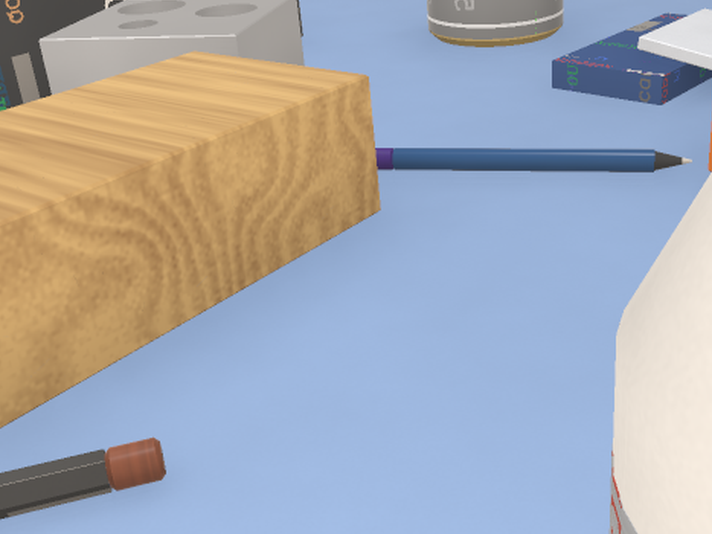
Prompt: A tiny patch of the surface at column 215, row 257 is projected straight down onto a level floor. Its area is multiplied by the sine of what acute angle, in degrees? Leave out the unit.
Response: 0

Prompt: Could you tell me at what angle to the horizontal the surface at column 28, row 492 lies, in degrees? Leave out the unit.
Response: 60

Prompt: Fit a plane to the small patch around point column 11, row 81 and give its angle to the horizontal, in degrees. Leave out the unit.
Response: 90

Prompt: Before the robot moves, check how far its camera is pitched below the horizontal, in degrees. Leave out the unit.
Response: 26

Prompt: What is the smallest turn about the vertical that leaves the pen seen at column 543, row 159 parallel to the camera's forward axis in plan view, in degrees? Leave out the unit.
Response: 73

